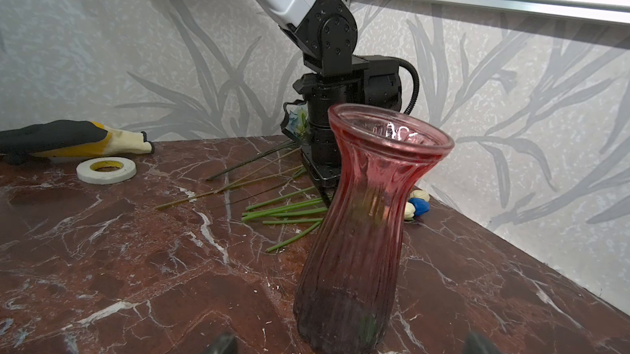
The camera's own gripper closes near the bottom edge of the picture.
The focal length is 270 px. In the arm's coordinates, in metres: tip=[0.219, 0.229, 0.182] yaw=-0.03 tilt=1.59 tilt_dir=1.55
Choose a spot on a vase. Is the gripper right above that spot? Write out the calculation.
Vase: at (391, 146)
Where the gripper would land: below the image
Offset right in the image ≈ 0.022 m
Offset up in the image ≈ 0.105 m
Image right, in the arm's axes = (cos(yaw), sin(yaw)) = (cos(-0.03), sin(-0.03)) = (1.000, -0.030)
Image up, in the arm's axes = (-sin(yaw), cos(yaw)) = (0.030, 1.000)
Move = offset right * image right + offset up * image up = 0.022 * (1.000, -0.030) + 0.105 * (0.030, 1.000) = (0.025, 0.104) m
Goal = tip + move = (0.219, 0.229) + (0.025, 0.104) = (0.244, 0.333) m
Length of the move = sqrt(0.025^2 + 0.104^2) = 0.107 m
Lined up (within 0.02 m)? 0.107 >= 0.02, so no
